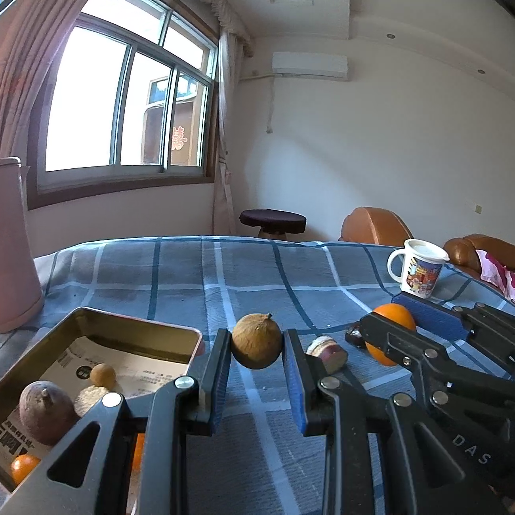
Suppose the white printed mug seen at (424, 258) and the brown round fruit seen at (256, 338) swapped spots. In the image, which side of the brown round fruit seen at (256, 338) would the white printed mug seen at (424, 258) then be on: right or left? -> left
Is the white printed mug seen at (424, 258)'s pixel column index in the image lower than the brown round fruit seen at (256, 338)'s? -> no
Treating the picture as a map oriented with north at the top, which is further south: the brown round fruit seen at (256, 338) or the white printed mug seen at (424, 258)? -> the brown round fruit
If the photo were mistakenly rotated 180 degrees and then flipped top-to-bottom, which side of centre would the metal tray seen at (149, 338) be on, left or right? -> right
